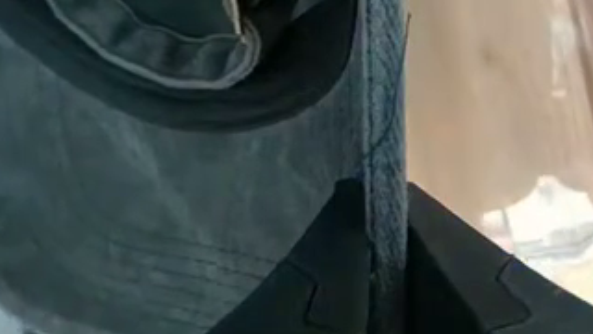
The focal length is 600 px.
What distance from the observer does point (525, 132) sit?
23.7cm

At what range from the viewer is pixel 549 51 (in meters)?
0.23

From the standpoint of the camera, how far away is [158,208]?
0.634 ft

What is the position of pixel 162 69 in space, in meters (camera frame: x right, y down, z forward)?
(-0.040, -0.029, 0.180)

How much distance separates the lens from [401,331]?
0.09m

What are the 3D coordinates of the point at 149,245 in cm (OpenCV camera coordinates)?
(-4.5, 2.4, 19.4)

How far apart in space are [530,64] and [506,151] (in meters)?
0.04

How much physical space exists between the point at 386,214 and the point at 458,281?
0.02m

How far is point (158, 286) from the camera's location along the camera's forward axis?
0.19 meters

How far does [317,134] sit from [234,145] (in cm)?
2.8

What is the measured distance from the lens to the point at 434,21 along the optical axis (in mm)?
248

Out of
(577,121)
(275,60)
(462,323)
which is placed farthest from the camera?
(577,121)

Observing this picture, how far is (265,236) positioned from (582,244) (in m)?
0.13

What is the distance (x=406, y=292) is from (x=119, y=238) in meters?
0.13

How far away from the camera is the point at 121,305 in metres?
0.19

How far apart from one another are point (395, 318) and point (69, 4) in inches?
5.49

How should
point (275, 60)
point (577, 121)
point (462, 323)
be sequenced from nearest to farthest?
1. point (462, 323)
2. point (275, 60)
3. point (577, 121)

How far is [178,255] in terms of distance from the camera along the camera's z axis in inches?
7.56

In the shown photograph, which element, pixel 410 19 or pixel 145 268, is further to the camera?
pixel 410 19

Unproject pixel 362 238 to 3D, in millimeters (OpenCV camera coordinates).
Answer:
(9, 9, 82)

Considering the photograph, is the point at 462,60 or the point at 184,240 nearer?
the point at 184,240

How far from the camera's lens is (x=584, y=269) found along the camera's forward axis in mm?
234

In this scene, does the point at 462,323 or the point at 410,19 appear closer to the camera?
the point at 462,323
